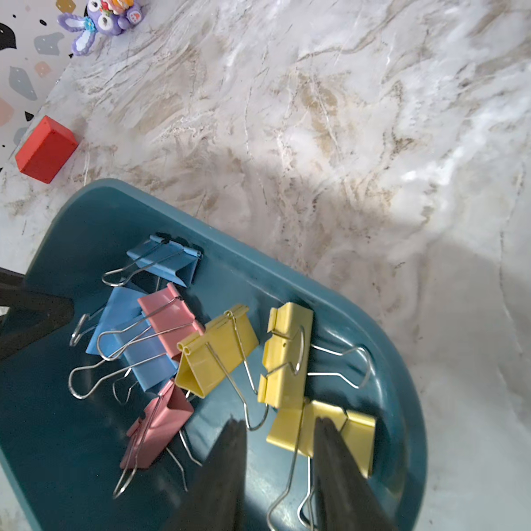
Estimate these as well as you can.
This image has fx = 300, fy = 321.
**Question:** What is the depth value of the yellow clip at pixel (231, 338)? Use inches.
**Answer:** 6.7 inches

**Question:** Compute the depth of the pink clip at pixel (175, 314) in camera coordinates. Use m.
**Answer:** 0.206 metres

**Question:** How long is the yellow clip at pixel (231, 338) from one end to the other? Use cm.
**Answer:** 5.2 centimetres

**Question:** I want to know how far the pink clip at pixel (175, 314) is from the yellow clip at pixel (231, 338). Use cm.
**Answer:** 5.8 centimetres

